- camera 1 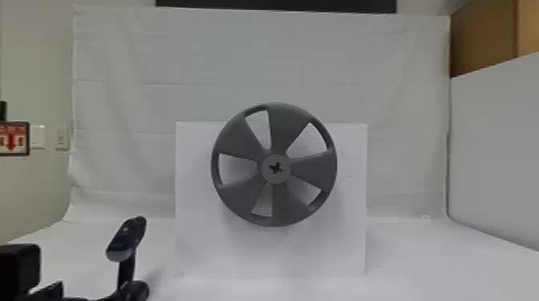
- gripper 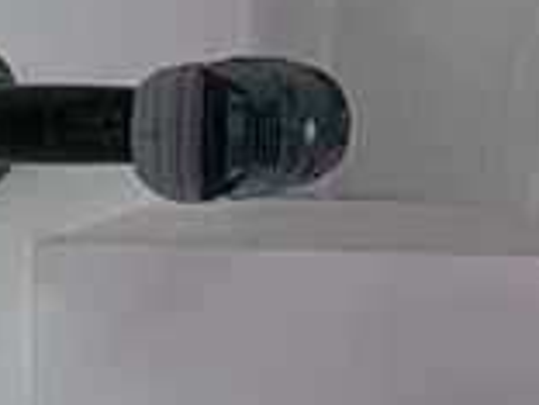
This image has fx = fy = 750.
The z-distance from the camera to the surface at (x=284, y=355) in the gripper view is 40.7 cm.
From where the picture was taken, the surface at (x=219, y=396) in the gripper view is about 41.5 cm away.
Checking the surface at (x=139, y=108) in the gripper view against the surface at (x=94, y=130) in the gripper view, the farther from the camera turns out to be the surface at (x=94, y=130) in the gripper view.
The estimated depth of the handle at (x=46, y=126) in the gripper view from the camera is 26.2 cm.
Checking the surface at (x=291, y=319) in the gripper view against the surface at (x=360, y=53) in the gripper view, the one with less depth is the surface at (x=291, y=319) in the gripper view.
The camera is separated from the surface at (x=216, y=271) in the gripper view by 41.0 cm.
